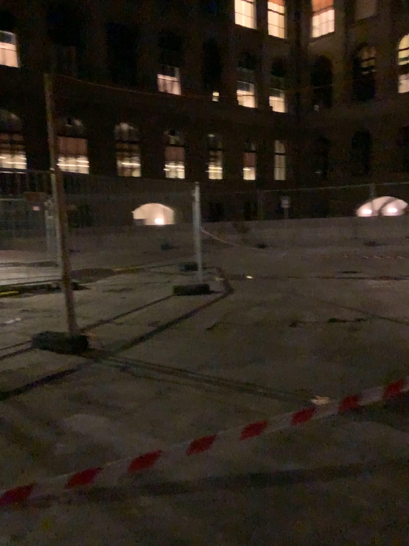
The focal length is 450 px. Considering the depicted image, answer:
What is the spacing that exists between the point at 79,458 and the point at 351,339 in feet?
10.1

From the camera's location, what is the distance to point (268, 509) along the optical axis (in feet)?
7.09

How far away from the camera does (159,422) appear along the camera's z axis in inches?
124

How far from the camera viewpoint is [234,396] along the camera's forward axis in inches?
140

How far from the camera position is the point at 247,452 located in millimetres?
2711

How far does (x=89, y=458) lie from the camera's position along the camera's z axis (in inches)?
107

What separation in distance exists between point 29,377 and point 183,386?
55.8 inches

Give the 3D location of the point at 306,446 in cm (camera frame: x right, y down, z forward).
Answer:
(63, 108, 275)

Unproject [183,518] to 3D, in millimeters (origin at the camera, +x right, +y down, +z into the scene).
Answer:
(-96, 1179, 2131)

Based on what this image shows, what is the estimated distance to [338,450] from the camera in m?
2.69

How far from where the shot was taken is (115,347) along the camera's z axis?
16.1 feet

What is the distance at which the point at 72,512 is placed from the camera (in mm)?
2232

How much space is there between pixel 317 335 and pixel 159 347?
172 cm

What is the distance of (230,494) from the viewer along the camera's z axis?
229 cm

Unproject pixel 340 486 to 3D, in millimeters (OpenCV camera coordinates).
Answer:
(703, 1122, 2324)

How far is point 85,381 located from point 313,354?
2.13m

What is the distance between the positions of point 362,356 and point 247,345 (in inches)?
45.4
